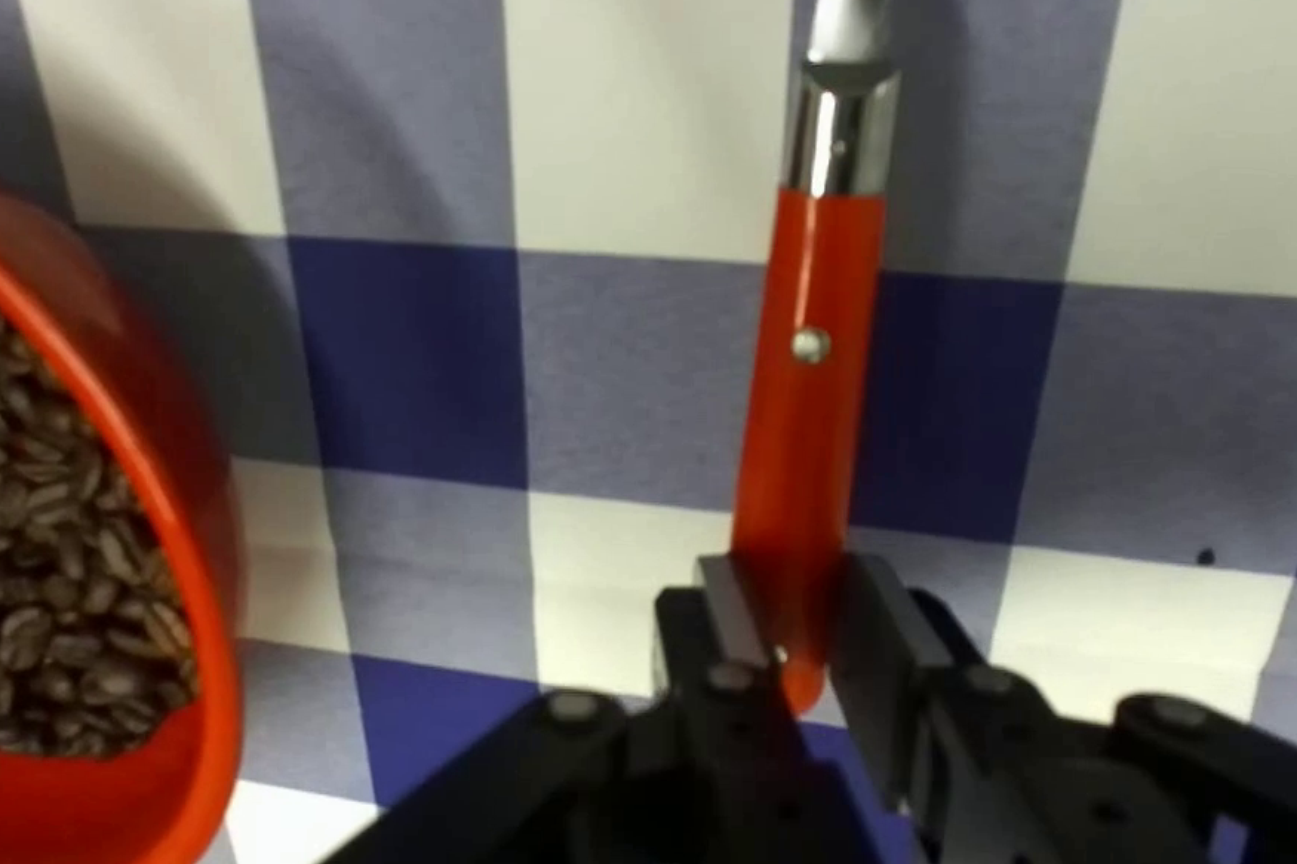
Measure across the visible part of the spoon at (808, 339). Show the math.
Physical size ≈ 1.6 cm
Endpoints: (758, 334), (869, 347)
Apparent size = √((869 - 758)² + (347 - 334)²) = 112 px
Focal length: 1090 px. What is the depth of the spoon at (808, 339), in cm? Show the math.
Distance from the camera = focal length · physical size / apparent size = 1090 · 1.6 / 112 = 15.6 cm
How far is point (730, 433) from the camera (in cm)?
18.2
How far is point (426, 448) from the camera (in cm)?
19.9
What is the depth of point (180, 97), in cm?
17.8
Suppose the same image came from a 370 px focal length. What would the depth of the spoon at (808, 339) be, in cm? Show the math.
Distance from the camera = focal length · physical size / apparent size = 370 · 1.6 / 112 = 5.3 cm
